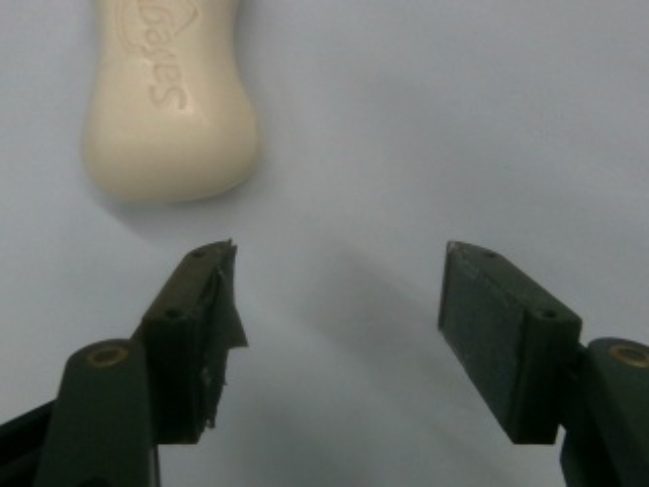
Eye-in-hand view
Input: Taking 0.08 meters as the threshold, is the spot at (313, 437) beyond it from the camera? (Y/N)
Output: Y
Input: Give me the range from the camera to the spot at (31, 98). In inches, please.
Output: Approximately 6 inches.
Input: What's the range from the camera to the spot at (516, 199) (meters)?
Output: It's about 0.14 meters away.
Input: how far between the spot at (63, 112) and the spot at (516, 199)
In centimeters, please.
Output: It's about 15 centimeters.
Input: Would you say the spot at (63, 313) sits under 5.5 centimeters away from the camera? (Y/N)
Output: N
